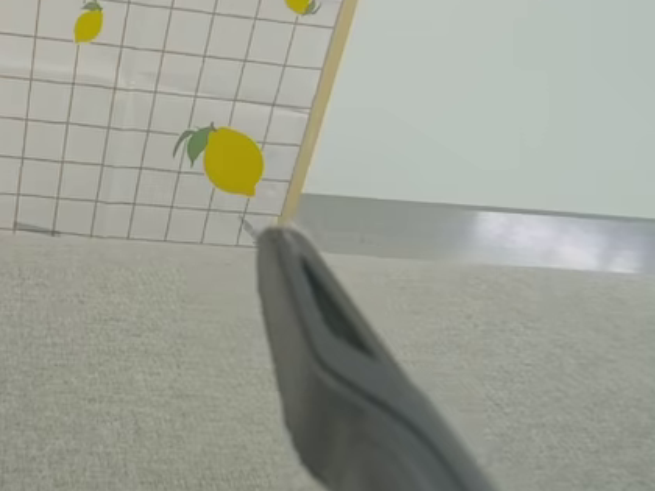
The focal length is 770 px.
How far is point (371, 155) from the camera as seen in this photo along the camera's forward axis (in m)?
1.220

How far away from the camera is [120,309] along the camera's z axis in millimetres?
349

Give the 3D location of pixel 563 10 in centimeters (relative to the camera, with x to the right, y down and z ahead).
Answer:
(31.8, -33.6, 120.4)

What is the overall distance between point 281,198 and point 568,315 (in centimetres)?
55.3

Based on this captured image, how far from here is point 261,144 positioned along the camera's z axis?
0.949 meters

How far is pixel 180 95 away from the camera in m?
0.875

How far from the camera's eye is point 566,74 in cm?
126.7

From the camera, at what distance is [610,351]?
45.5 cm

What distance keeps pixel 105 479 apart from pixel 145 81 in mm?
666

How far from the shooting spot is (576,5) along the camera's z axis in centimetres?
120.9

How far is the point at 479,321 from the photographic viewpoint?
44.5 cm

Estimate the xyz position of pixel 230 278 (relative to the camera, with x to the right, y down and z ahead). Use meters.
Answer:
(-0.052, 0.017, 0.413)

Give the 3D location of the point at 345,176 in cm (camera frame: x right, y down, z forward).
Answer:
(2.1, -10.8, 122.6)

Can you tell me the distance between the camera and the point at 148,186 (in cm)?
92.2
